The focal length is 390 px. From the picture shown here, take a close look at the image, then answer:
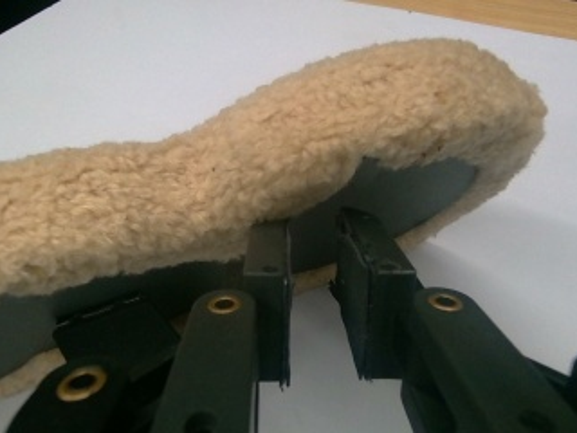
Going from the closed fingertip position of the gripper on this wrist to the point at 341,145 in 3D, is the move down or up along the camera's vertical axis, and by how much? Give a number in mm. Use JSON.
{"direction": "up", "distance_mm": 21}

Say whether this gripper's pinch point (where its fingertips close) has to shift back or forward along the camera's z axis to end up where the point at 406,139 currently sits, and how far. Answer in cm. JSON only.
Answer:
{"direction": "back", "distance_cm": 2.8}

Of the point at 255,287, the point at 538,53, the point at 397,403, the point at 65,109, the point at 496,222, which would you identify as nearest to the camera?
the point at 255,287

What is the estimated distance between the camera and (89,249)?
99 mm

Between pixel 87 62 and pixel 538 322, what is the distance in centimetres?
40.5

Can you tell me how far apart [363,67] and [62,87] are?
0.348m

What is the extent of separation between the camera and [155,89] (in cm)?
32.1

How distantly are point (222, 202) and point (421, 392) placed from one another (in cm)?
5.5

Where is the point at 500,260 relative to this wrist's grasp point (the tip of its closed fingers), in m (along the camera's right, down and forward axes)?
(0.097, 0.015, 0.081)

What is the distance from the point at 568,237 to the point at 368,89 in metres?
0.169

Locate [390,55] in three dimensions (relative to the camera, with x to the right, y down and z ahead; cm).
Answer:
(2.3, -3.6, 8.9)

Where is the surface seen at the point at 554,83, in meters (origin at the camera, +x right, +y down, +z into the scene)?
(0.178, -0.089, 0.265)

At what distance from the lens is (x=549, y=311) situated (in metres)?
0.176

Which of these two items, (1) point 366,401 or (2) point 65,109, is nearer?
(1) point 366,401

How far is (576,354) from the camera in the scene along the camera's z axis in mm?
164

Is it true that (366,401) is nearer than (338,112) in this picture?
No

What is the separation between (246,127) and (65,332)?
7.7cm

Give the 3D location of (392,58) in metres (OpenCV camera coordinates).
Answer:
(0.023, -0.035, 0.088)

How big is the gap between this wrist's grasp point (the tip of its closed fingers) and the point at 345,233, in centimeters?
1.8

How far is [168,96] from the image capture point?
313 mm

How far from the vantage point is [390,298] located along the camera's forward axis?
0.253ft

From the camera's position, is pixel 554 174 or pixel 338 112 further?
pixel 554 174

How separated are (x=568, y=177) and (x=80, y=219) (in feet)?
0.788

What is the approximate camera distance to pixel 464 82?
0.087 metres

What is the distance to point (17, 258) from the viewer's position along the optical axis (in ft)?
0.308

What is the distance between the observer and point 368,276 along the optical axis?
7.8 centimetres

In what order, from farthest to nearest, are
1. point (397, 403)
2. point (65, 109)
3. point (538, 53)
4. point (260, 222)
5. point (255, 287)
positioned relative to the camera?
point (65, 109) → point (538, 53) → point (397, 403) → point (260, 222) → point (255, 287)
